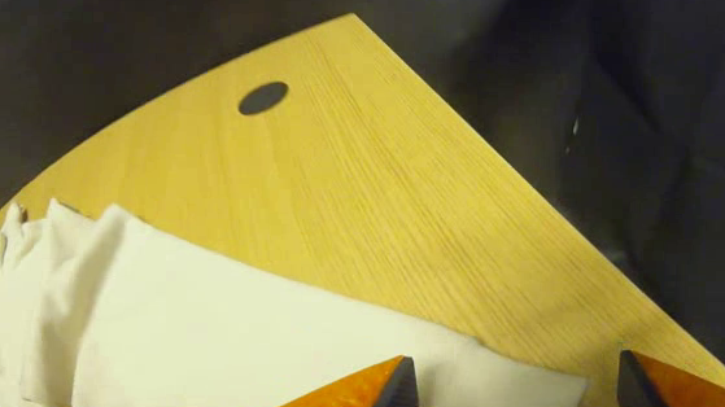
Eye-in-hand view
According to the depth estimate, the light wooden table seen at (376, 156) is 11.8 inches from the camera.
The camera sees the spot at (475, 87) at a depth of 22.8 inches.
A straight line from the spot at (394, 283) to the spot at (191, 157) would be 10.1 inches long.
